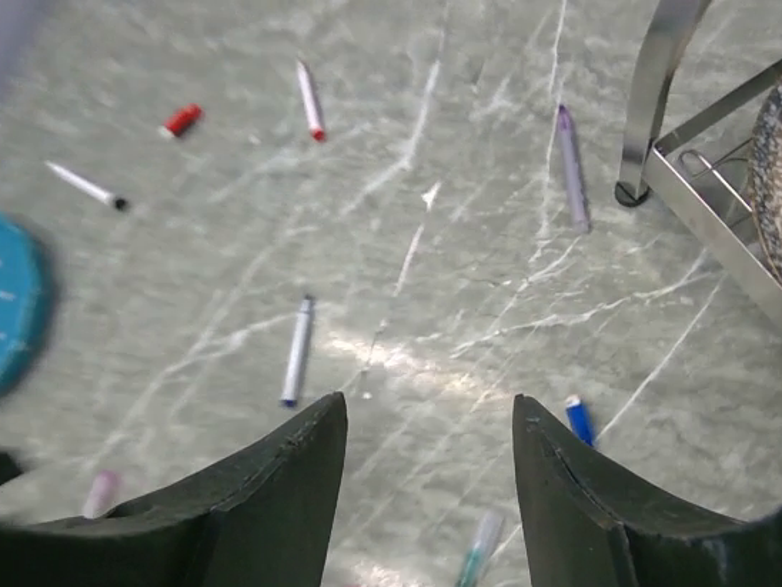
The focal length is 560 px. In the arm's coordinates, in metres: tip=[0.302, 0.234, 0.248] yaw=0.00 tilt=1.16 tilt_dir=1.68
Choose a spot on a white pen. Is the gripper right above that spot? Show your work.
White pen: at (303, 320)
Spot straight below the gripper: (527, 462)
Gap right in the image ≈ -0.166 m
Gap up in the image ≈ 0.106 m
Image right, in the arm's axes = (cos(yaw), sin(yaw)) = (cos(0.00), sin(0.00)) = (1.000, 0.000)
Image up, in the arm's axes = (-sin(yaw), cos(yaw)) = (0.000, 1.000)
Move = gap right × image right + gap up × image up = -0.166 × (1.000, 0.000) + 0.106 × (0.000, 1.000) = (-0.166, 0.106) m
Target = tip + move = (0.302, 0.234) + (-0.166, 0.106) = (0.136, 0.340) m
Distance to move = √((-0.166)² + 0.106²) = 0.197 m
Lined up (within 0.02 m)? 0.197 ≥ 0.02, so no
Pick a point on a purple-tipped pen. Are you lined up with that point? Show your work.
Purple-tipped pen: at (564, 122)
Spot straight below the gripper: (527, 462)
Gap right in the image ≈ 0.036 m
Gap up in the image ≈ 0.249 m
Image right, in the arm's axes = (cos(yaw), sin(yaw)) = (cos(0.00), sin(0.00)) = (1.000, 0.000)
Image up, in the arm's axes = (-sin(yaw), cos(yaw)) = (0.000, 1.000)
Move = gap right × image right + gap up × image up = 0.036 × (1.000, 0.000) + 0.249 × (0.000, 1.000) = (0.036, 0.249) m
Target = tip + move = (0.302, 0.234) + (0.036, 0.249) = (0.338, 0.483) m
Distance to move = √(0.036² + 0.249²) = 0.252 m
Lined up (within 0.02 m)? 0.252 ≥ 0.02, so no
